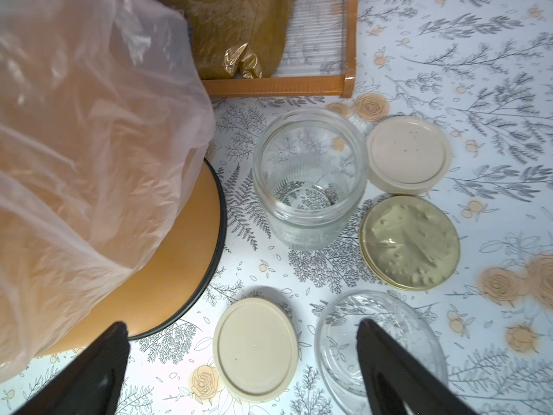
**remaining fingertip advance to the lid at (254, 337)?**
0.093 m.

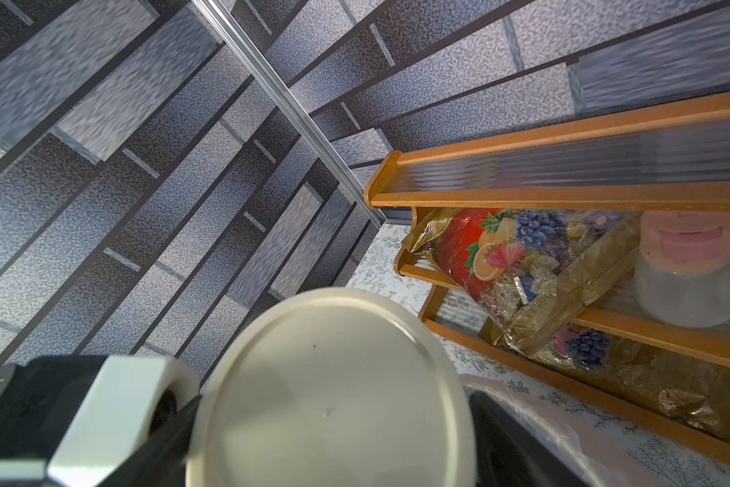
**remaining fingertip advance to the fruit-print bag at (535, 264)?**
0.222 m.

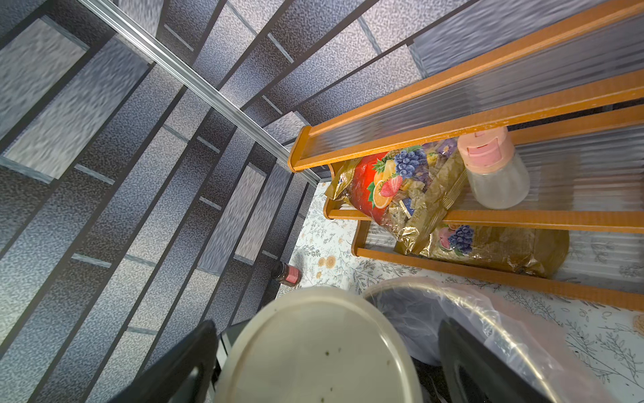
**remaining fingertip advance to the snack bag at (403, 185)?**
0.287 m.

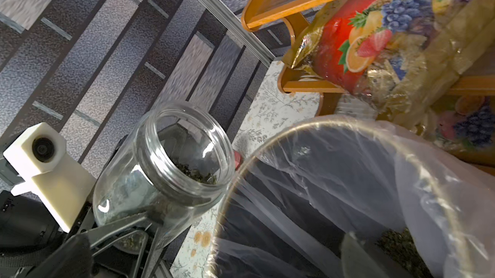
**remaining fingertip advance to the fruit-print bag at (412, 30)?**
0.249 m.

